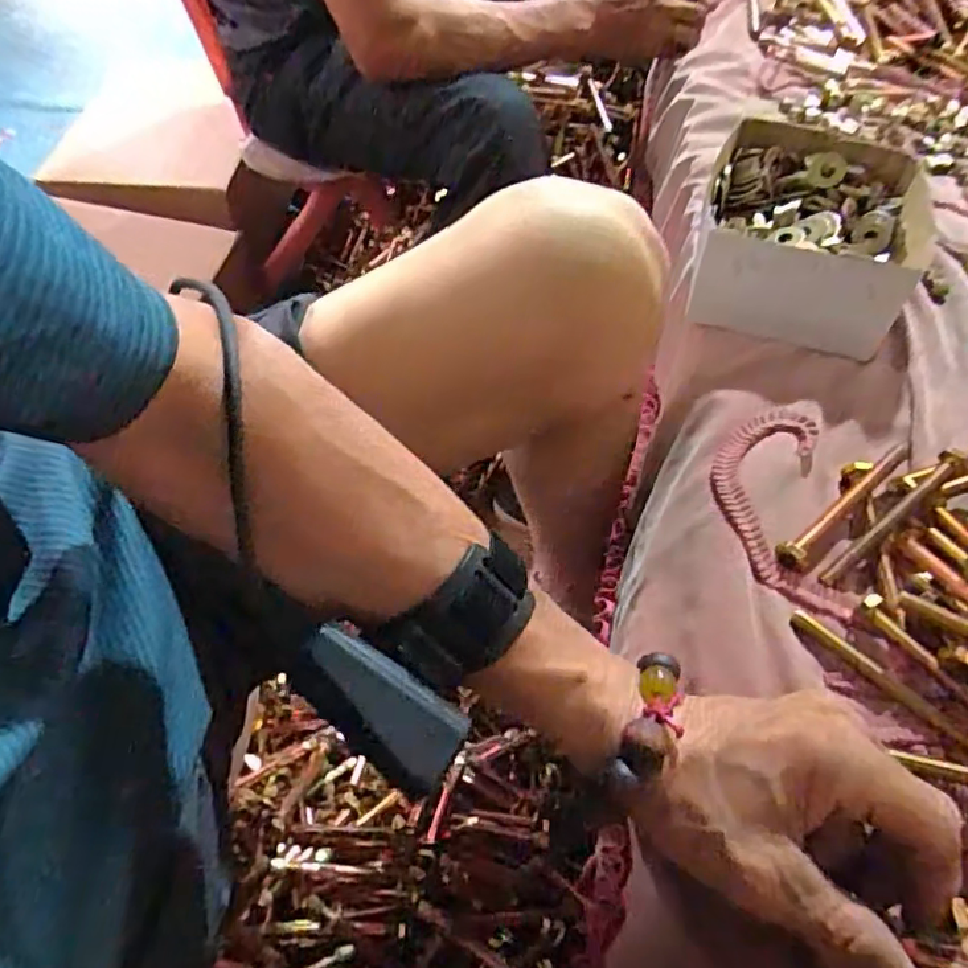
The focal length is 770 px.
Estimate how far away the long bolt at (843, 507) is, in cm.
41.8
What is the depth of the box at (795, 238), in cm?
54.0
